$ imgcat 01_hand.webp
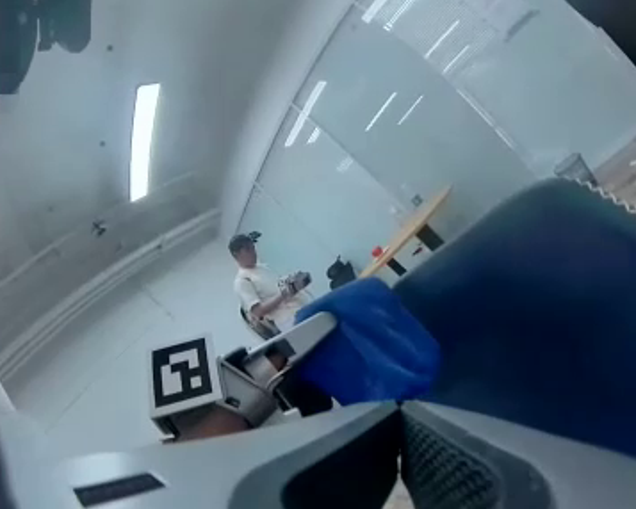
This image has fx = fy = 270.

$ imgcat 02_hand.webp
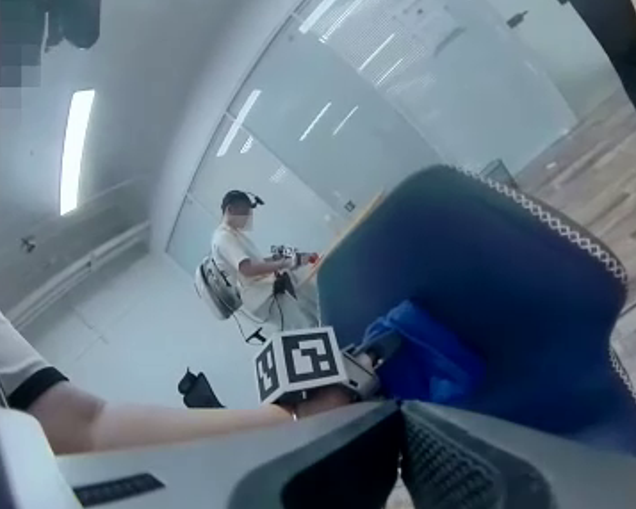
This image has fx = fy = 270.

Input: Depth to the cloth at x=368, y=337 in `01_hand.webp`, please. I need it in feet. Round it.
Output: Along the camera's viewing axis, the cloth at x=368, y=337 in `01_hand.webp` is 1 foot out.
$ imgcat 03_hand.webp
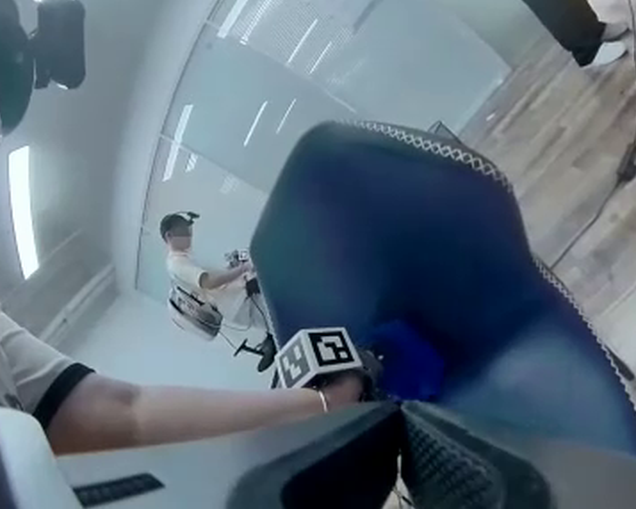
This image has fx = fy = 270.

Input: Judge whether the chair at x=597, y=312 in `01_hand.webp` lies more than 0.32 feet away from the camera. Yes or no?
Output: yes
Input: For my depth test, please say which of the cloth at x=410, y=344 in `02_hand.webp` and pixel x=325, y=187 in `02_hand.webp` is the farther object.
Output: As for the cloth at x=410, y=344 in `02_hand.webp` and pixel x=325, y=187 in `02_hand.webp`, the farther away is pixel x=325, y=187 in `02_hand.webp`.
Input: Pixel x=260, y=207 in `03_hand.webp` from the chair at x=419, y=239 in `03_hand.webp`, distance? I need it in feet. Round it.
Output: Straight-line distance, pixel x=260, y=207 in `03_hand.webp` to the chair at x=419, y=239 in `03_hand.webp`: 8 feet.
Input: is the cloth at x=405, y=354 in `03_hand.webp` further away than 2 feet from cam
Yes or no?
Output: no
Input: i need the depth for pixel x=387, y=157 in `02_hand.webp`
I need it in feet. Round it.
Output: The depth of pixel x=387, y=157 in `02_hand.webp` is 7 feet.
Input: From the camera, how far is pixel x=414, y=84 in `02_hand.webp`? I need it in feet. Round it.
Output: The photo places pixel x=414, y=84 in `02_hand.webp` at a depth of 6 feet.
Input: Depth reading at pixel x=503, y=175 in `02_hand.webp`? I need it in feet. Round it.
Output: The distance from the camera to pixel x=503, y=175 in `02_hand.webp` is 6 feet.
